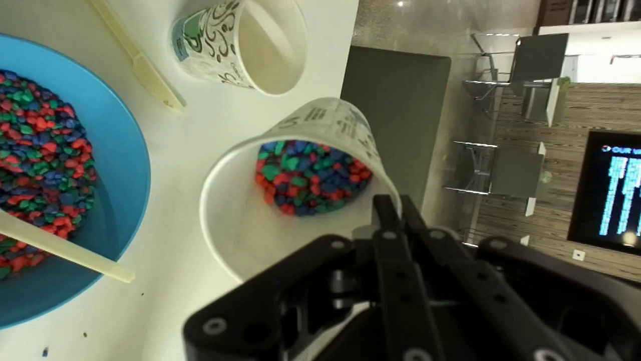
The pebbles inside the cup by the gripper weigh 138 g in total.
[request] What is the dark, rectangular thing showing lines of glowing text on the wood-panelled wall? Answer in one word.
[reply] Screen
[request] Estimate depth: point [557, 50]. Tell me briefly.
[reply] Estimated at 3.28m.
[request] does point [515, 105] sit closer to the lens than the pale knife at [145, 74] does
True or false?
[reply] false
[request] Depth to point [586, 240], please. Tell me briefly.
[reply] Estimated at 4.47m.
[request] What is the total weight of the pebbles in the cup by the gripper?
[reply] The pebbles in that cup weigh 138 g in total.
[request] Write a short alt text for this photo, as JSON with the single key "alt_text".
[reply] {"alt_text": "A black robotic gripper at a paper cup holding colourful pebbles, on a white table beside a blue bowl of more pebbles."}
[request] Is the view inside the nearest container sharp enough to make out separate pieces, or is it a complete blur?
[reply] Sharp enough to see pieces
